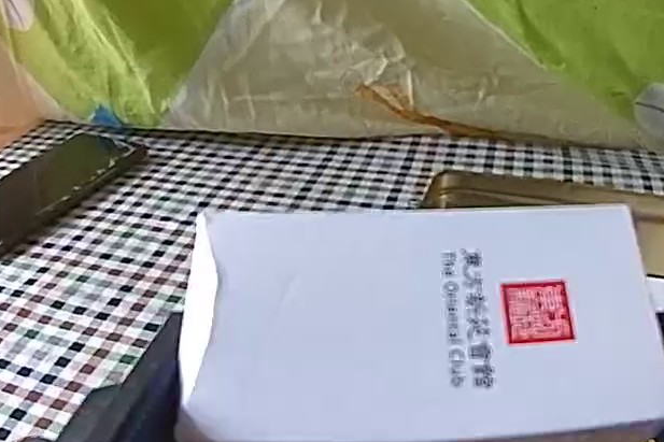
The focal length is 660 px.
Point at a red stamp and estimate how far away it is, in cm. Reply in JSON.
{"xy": [538, 314], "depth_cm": 9.8}
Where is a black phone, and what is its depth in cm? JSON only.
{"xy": [66, 173], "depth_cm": 39.6}
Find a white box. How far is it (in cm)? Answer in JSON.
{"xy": [359, 343], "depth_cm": 9.5}
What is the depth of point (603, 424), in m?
0.088
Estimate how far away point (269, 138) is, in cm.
48.4
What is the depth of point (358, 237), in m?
0.105
